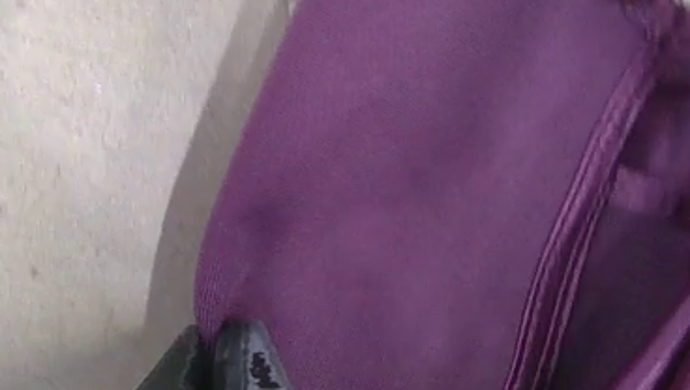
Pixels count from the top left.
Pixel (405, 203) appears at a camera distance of 16 cm.
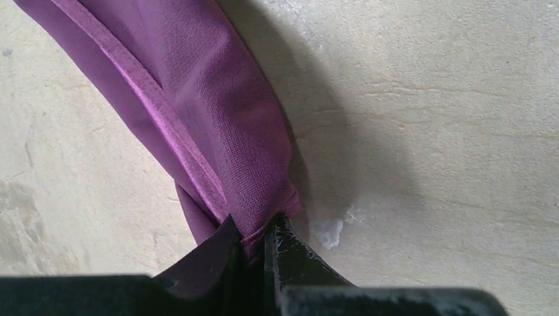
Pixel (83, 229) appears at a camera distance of 26 cm.
